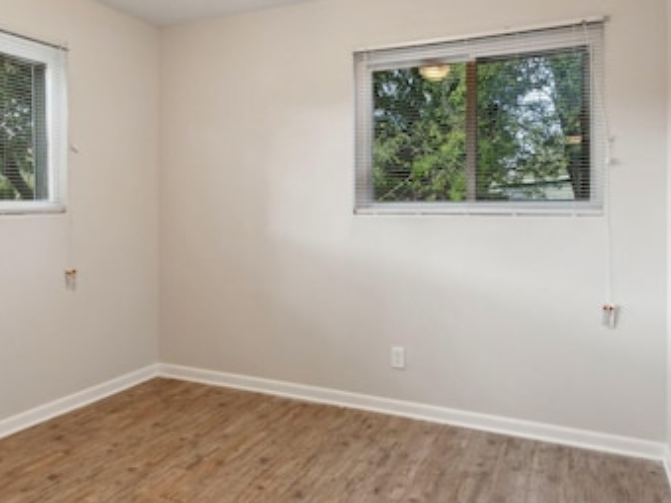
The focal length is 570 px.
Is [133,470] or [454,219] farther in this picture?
[454,219]

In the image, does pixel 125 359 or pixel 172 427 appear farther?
pixel 125 359

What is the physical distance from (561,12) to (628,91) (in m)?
0.53

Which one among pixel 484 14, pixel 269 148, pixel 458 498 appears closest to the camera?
pixel 458 498

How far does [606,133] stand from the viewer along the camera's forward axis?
2898 mm

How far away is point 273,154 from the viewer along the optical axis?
12.1ft

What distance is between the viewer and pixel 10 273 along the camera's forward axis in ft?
9.88

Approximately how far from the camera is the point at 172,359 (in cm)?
409

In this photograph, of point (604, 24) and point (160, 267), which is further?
point (160, 267)

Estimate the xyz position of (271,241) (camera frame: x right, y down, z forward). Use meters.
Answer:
(-0.43, -0.07, 3.74)

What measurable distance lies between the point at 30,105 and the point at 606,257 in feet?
10.6

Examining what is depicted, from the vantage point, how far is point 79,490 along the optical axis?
2.49m

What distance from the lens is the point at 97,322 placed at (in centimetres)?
360

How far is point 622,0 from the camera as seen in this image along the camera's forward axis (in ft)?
9.27

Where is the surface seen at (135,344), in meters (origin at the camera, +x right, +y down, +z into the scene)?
(-1.38, 0.63, 3.91)

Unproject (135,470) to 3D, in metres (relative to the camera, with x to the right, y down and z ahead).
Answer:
(-0.94, 1.01, 2.68)

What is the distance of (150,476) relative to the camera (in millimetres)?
2628

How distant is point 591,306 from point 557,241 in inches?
14.4

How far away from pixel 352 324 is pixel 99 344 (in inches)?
63.6

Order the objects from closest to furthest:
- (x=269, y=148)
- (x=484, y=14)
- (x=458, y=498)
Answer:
(x=458, y=498) < (x=484, y=14) < (x=269, y=148)

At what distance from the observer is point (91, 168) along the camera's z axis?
11.4ft

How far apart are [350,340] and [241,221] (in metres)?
1.07

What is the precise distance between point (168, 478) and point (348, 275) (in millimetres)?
1519
